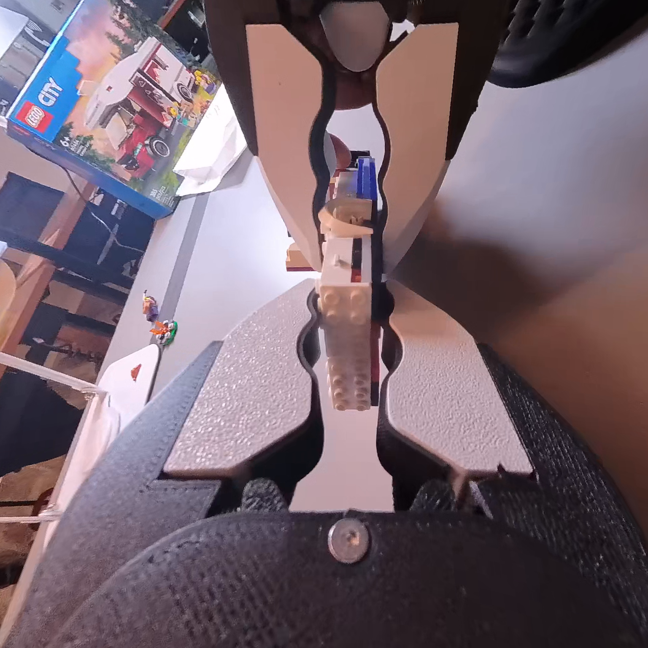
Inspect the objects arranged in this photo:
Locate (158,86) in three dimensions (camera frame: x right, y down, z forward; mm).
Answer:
(-269, -394, 567)

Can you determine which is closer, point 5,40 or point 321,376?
point 321,376

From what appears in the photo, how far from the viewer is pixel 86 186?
1635 mm

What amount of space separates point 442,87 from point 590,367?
0.127 meters

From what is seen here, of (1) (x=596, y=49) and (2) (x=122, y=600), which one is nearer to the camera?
(2) (x=122, y=600)

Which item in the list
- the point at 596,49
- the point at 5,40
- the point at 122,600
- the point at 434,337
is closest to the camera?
the point at 122,600

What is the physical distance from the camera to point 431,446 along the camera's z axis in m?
0.067

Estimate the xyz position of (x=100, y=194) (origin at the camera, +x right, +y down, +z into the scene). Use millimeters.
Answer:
(-1163, -688, 1858)

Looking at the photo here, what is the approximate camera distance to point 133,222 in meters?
2.115

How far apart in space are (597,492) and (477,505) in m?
0.021

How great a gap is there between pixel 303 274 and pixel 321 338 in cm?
7.5

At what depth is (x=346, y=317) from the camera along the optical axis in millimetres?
109

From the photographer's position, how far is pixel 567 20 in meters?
0.179

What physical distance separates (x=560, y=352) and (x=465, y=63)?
12.4 centimetres

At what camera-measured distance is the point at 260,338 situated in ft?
0.320

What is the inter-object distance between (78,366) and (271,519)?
3.724 meters

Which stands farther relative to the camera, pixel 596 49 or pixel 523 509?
pixel 596 49

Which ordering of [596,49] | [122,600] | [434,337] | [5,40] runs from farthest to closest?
1. [5,40]
2. [596,49]
3. [434,337]
4. [122,600]

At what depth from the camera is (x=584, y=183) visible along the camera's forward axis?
163 mm

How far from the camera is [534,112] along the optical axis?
0.196 m

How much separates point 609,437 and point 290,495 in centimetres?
17.3

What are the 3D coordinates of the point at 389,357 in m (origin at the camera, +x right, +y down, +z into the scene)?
(0.021, 0.010, 0.105)

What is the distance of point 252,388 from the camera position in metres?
0.082
